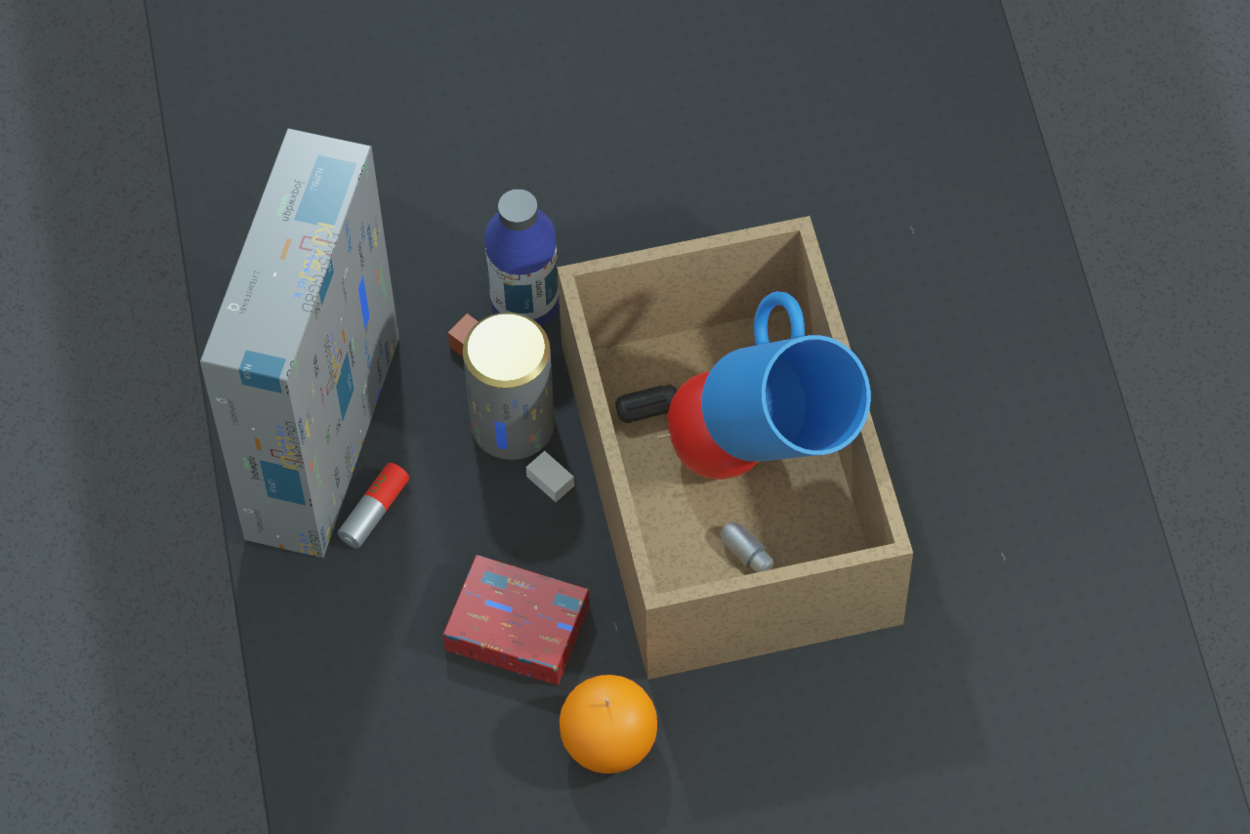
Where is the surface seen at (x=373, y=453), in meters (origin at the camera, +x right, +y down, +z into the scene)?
(-0.197, 0.029, 2.598)

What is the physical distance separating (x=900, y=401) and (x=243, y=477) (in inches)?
20.74

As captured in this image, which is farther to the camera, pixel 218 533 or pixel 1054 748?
pixel 218 533

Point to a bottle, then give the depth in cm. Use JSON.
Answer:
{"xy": [521, 259], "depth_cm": 256.3}

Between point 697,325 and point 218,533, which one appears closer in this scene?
point 697,325

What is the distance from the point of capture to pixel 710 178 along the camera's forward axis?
8.922 ft

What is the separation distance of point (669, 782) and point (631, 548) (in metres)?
0.182

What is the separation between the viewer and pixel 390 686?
250.0 cm

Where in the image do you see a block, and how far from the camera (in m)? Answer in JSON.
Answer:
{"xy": [550, 476], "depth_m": 2.568}

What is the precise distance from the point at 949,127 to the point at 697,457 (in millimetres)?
406

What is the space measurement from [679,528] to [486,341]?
0.696ft

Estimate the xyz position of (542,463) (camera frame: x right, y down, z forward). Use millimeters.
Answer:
(-64, 36, 2573)

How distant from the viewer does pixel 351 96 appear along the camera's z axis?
2764 mm

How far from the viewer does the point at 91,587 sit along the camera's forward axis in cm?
353.1

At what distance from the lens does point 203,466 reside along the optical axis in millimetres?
3602

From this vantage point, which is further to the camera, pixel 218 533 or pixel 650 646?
pixel 218 533

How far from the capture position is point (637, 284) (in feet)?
8.420

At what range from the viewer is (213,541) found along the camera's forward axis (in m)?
3.556

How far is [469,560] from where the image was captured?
2.551 metres
